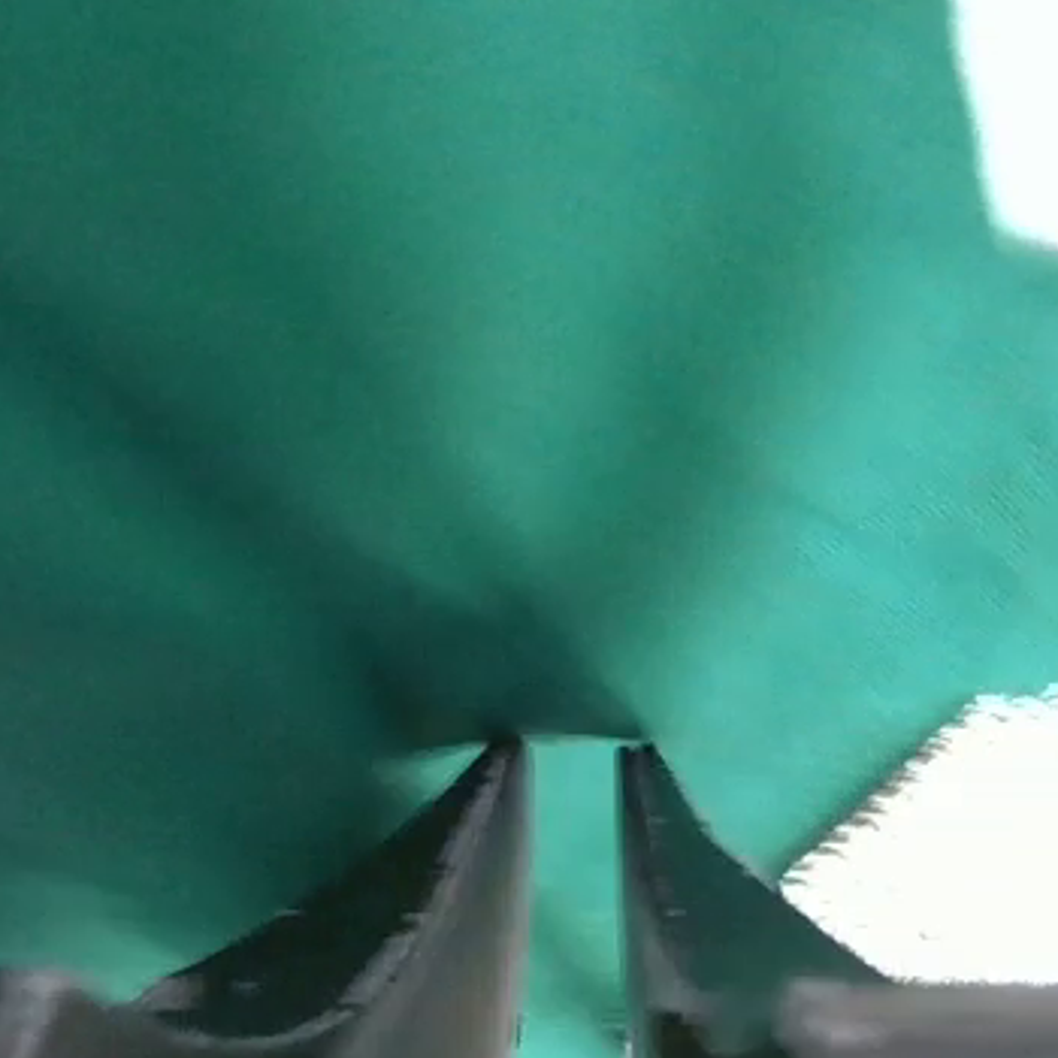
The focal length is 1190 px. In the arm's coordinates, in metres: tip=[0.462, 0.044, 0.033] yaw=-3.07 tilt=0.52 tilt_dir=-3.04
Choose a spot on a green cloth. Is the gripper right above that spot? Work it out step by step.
Green cloth: pixel (267, 343)
Where the gripper would land: (537, 697)
Gap right in the picture: about -0.022 m
Gap up in the picture: about 0.062 m
Picture right, in the arm's axes = (cos(yaw), sin(yaw)) = (cos(-3.07), sin(-3.07)) = (-0.997, -0.072)
Picture up, in the arm's axes = (-sin(yaw), cos(yaw)) = (0.072, -0.997)
Move = gap right * picture right + gap up * picture up = -0.022 * (-0.997, -0.072) + 0.062 * (0.072, -0.997) = (0.026, -0.060) m
New position = tip + move = (0.462, 0.044) + (0.026, -0.060) = (0.488, -0.016) m
Length of the move = sqrt(0.026^2 + (-0.060)^2) = 0.065 m
Lined up (within 0.02 m)? 0.065 >= 0.02, so no
